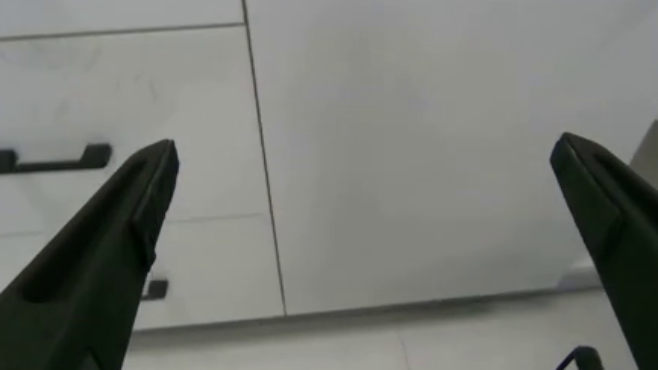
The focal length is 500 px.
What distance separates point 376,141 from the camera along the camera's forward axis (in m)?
0.460

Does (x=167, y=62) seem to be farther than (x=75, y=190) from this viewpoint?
No

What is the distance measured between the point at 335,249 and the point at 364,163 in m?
0.133

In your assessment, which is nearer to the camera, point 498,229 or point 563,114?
point 563,114

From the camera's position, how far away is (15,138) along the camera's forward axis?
0.426 meters

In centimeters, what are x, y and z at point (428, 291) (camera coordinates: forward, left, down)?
(65.3, -13.2, 14.2)

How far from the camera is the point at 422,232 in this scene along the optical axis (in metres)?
0.563

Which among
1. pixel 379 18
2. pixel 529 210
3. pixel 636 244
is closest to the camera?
pixel 636 244

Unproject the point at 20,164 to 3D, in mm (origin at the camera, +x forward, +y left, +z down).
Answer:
(427, 267, -18)

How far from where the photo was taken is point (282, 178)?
479mm

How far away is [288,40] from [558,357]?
63.5 cm

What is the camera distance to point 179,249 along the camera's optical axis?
21.22 inches

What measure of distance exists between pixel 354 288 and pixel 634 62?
1.288 feet

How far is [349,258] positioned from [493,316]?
0.328 metres

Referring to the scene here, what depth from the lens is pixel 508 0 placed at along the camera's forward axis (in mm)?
377

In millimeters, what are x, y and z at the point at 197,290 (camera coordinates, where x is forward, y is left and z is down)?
(595, 158, 127)

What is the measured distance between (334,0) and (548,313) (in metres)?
0.636

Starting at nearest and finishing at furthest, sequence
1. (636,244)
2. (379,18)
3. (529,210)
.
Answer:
1. (636,244)
2. (379,18)
3. (529,210)

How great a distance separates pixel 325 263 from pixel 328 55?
273 mm

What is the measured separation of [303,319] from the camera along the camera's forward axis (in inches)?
30.48

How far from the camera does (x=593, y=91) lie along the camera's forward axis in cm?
45.1

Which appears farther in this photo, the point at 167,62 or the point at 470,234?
the point at 470,234

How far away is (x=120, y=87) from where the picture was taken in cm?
39.7
